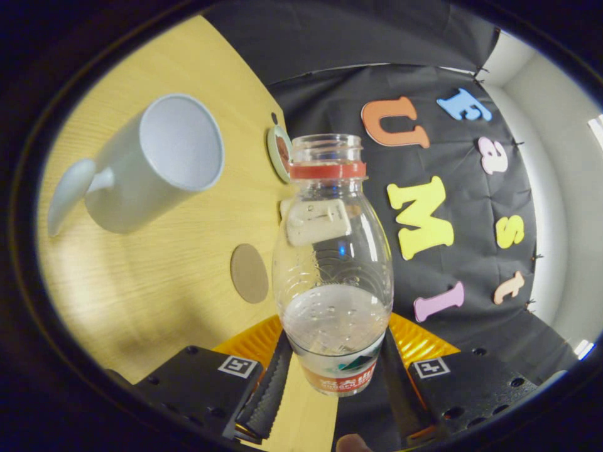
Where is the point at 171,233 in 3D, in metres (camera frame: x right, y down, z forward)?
(-0.161, 0.008, 0.217)

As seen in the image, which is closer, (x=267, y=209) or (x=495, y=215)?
(x=267, y=209)

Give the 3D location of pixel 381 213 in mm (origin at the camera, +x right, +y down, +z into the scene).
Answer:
(305, -56, 747)

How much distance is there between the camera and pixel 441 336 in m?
0.705

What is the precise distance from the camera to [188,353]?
0.234 feet

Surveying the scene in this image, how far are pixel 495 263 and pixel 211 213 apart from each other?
1.209 meters

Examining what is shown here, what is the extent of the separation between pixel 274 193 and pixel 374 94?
769 mm

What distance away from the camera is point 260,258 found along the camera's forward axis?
386 millimetres

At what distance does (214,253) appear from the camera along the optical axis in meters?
0.280

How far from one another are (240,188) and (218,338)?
12.14 inches

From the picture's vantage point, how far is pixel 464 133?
27.94 inches

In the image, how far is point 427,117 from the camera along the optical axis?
2.394ft

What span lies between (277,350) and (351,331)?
0.042 meters

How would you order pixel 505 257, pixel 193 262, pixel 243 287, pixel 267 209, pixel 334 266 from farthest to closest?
pixel 505 257, pixel 267 209, pixel 243 287, pixel 193 262, pixel 334 266

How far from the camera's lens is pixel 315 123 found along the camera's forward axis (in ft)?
2.555

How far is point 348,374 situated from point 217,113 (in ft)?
1.694

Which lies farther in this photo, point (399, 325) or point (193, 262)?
point (193, 262)

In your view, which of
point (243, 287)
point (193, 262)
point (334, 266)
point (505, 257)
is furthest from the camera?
point (505, 257)

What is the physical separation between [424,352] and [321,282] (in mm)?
69

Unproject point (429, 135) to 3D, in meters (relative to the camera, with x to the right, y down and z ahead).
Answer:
(0.565, -0.498, 0.731)

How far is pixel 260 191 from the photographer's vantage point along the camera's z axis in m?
0.483

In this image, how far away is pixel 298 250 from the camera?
8.8 cm

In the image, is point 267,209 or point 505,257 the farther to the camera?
point 505,257
